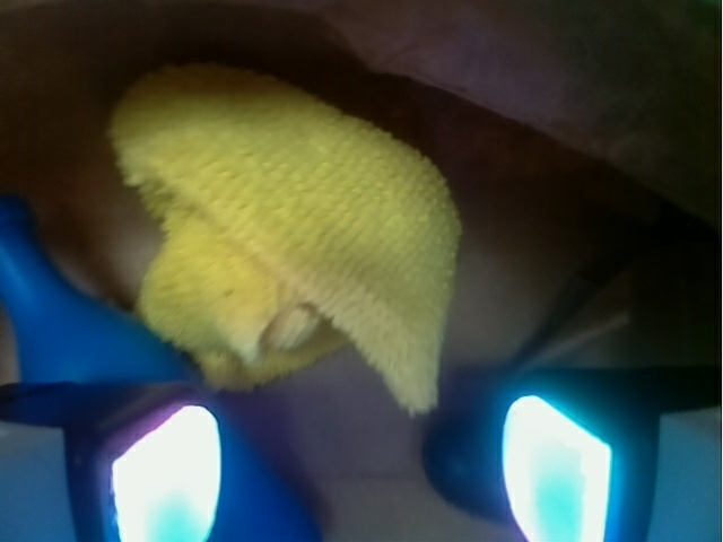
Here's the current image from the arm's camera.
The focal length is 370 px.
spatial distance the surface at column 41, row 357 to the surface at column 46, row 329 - 0.5 centimeters.
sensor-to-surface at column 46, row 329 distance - 6.7 centimeters.
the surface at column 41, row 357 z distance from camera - 6.6 centimeters.
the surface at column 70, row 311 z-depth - 6.9 centimeters.
